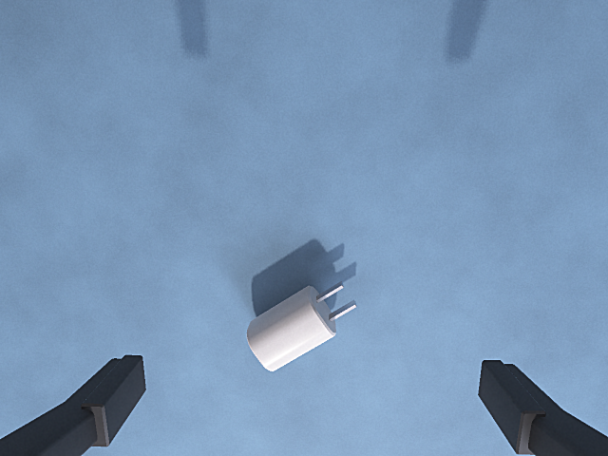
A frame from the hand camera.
The plug located at (294, 327) appears at a camera distance of nineteen centimetres.
From the viewpoint of this photo, the surface at (194, 242) is twenty-one centimetres away.
The surface at (101, 166) and the plug located at (294, 327) are fourteen centimetres apart.
The surface at (439, 177) sits twenty centimetres from the camera.
Along the camera's viewing axis, the surface at (244, 130) is twenty centimetres out.
Looking through the camera, the surface at (101, 166) is about twenty centimetres away.
The surface at (163, 40) appears at a camera distance of nineteen centimetres.
